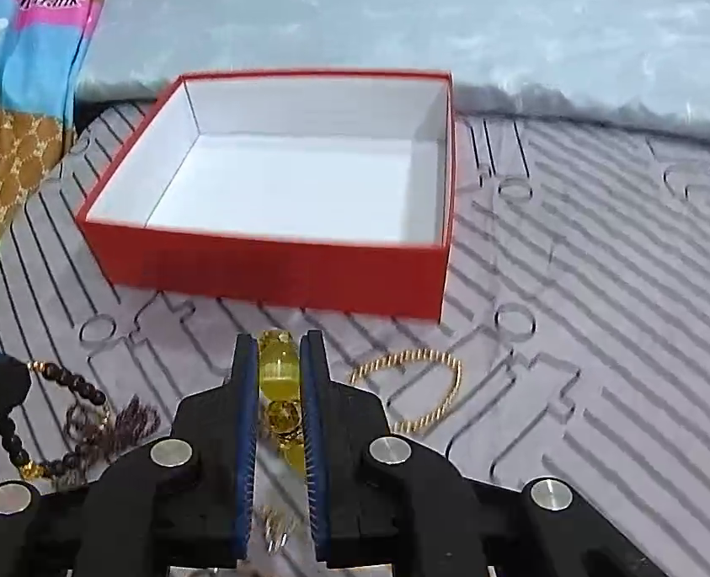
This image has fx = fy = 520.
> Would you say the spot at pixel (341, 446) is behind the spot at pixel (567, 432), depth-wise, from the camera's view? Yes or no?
No.
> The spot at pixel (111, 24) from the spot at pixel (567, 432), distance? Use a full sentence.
Going straight from the spot at pixel (111, 24) to the spot at pixel (567, 432) covers 25.9 inches.
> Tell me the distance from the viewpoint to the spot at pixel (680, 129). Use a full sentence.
From where the picture was taken, the spot at pixel (680, 129) is about 15.7 inches away.
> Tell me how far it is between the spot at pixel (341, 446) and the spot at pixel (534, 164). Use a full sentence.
The Euclidean distance from the spot at pixel (341, 446) to the spot at pixel (534, 164) measures 14.4 inches.
